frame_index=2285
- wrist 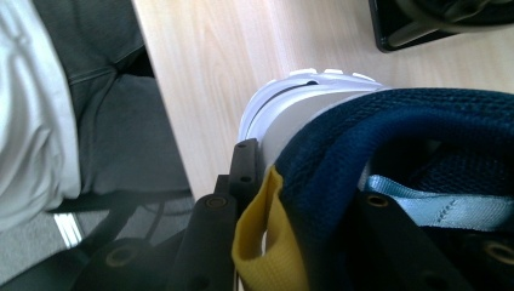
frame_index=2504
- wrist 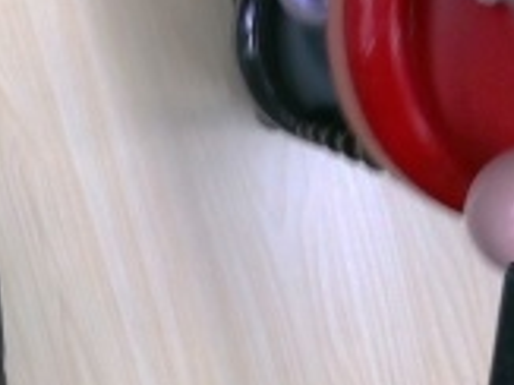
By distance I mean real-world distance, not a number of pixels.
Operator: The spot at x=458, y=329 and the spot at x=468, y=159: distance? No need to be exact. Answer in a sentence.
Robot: The direct distance between the spot at x=458, y=329 and the spot at x=468, y=159 works out to 0.39 meters.
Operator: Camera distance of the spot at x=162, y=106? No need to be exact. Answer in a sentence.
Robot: The camera sees the spot at x=162, y=106 at a depth of 0.48 meters.
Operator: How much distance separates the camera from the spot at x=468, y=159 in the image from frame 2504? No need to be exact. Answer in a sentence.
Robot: The range from the camera to the spot at x=468, y=159 in the image from frame 2504 is 0.18 meters.
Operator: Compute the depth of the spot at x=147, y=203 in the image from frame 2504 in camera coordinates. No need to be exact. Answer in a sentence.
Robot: The distance from the camera to the spot at x=147, y=203 in the image from frame 2504 is 0.49 meters.
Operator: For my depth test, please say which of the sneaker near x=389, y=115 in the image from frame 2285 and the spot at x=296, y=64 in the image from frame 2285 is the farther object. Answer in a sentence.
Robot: Of the sneaker near x=389, y=115 in the image from frame 2285 and the spot at x=296, y=64 in the image from frame 2285, the one sitting further away is the spot at x=296, y=64 in the image from frame 2285.
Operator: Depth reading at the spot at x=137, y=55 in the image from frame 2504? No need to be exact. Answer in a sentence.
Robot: The scene depth at the spot at x=137, y=55 in the image from frame 2504 is 0.47 meters.
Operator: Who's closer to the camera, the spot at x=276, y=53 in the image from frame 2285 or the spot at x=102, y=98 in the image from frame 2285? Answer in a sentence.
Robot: Depth-wise, of the spot at x=276, y=53 in the image from frame 2285 and the spot at x=102, y=98 in the image from frame 2285, the nearer is the spot at x=276, y=53 in the image from frame 2285.
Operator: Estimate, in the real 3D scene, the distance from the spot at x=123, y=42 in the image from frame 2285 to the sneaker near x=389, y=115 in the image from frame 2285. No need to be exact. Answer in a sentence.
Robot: The spot at x=123, y=42 in the image from frame 2285 and the sneaker near x=389, y=115 in the image from frame 2285 are 0.45 meters apart.
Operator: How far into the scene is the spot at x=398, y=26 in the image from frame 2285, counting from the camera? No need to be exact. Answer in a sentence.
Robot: The z-distance from the camera to the spot at x=398, y=26 in the image from frame 2285 is 0.25 meters.
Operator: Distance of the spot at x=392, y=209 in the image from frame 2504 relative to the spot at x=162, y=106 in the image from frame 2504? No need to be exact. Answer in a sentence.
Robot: The direct distance between the spot at x=162, y=106 in the image from frame 2504 and the spot at x=392, y=209 in the image from frame 2504 works out to 0.18 meters.
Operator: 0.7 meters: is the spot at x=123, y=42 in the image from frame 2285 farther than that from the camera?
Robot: No.
